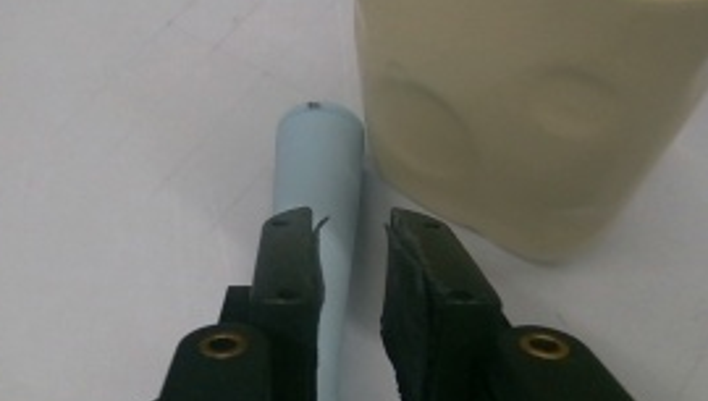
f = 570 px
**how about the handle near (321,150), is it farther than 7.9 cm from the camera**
Yes.

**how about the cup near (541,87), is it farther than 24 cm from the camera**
No.

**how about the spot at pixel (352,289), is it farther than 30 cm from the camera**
No.

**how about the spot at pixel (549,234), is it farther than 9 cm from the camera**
Yes.

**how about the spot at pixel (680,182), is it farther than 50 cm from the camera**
No.

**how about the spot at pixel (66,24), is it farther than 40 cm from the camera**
No.

